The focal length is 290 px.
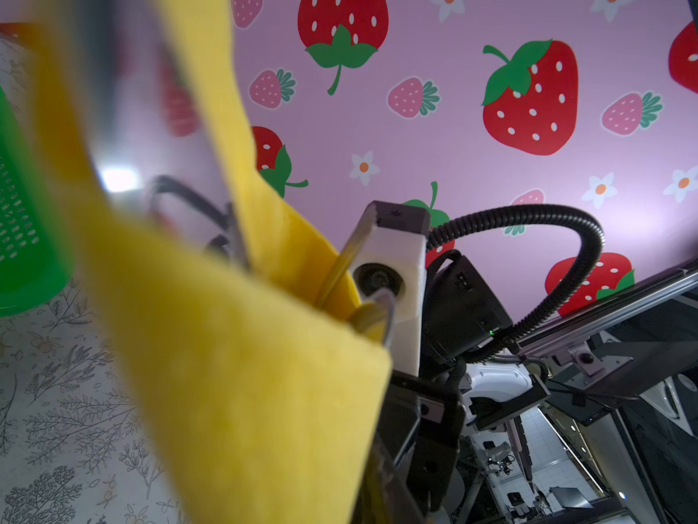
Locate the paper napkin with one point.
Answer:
[246, 385]

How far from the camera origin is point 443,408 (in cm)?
15.1

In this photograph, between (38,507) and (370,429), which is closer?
(370,429)

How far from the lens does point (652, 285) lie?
2.149ft

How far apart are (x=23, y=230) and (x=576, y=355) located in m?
0.954

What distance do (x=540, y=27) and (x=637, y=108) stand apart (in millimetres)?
223

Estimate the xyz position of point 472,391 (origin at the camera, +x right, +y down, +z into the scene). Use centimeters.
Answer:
(15.4, 15.3, 37.7)

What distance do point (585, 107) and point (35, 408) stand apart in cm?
88.2

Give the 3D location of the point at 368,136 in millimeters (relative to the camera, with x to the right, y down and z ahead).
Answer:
(36, -236, 613)

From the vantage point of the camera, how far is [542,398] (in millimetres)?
422

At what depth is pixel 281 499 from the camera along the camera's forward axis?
51 millimetres

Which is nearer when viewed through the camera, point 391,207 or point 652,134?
point 391,207

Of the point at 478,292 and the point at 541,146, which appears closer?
the point at 478,292

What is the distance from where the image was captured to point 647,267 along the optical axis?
660 millimetres

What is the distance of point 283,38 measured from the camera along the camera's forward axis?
574 millimetres

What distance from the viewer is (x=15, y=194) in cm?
24.4

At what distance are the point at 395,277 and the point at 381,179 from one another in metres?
0.540

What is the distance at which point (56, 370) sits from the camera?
27.2 cm
